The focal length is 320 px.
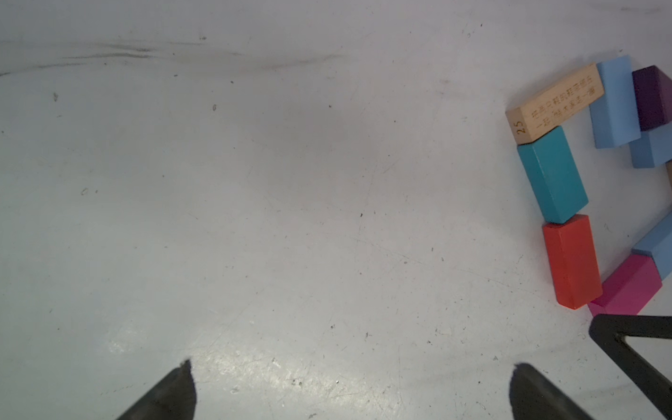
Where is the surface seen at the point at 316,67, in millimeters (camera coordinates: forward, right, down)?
(184, -11, -79)

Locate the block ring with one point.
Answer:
(552, 180)

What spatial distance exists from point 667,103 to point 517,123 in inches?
4.56

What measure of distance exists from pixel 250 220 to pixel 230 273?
30 millimetres

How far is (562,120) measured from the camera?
220 mm

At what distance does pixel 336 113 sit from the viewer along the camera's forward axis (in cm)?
19.0

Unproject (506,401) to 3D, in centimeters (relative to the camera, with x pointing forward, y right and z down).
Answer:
(24.5, 12.8, 13.4)

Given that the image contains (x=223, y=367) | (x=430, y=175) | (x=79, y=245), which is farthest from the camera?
(x=430, y=175)

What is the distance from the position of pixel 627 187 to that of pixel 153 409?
1.129 feet

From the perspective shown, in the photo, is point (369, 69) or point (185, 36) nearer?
point (185, 36)

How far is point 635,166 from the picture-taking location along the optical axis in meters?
0.259

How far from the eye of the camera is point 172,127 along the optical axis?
0.548 ft

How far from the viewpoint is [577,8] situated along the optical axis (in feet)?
0.763

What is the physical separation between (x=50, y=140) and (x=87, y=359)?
0.104 m

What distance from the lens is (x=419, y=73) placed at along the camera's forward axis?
20.2cm

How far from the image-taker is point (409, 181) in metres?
0.207

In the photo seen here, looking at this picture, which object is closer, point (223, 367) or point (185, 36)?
point (185, 36)

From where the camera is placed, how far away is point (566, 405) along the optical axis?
7.6 centimetres
